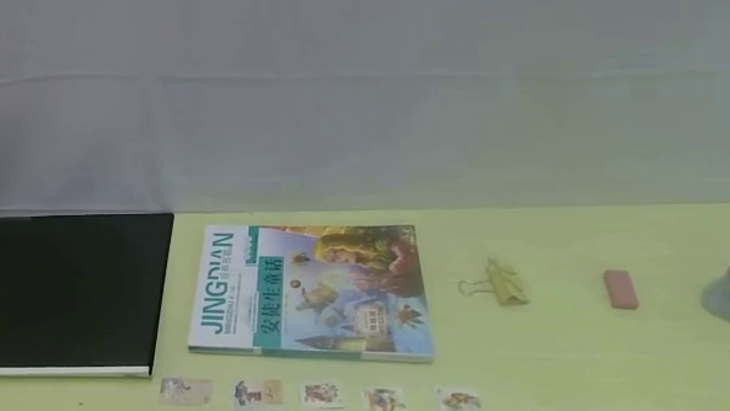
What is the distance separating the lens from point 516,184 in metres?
0.666

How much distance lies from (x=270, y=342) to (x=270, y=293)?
0.191 feet

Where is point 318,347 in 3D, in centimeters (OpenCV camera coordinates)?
(-4.4, 15.1, 57.1)

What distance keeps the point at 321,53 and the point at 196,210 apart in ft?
0.864

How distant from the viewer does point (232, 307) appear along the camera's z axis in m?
0.589

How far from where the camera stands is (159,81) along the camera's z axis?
0.535 meters

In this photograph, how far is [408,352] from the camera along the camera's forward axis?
0.579 metres

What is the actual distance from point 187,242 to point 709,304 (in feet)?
1.678

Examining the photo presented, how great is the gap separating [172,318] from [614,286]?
0.437m

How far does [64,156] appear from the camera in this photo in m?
0.589

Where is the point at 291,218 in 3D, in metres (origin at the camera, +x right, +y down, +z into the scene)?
(-0.083, 0.017, 0.675)

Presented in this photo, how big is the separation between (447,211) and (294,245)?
0.171 metres

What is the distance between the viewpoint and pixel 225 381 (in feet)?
1.791

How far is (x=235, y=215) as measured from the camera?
0.677 meters

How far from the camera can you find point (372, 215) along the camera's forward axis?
2.223 feet

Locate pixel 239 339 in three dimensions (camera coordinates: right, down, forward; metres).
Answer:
(-0.121, 0.146, 0.566)

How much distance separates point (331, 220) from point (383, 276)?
9.5cm

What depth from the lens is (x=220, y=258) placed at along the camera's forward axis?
0.627 meters
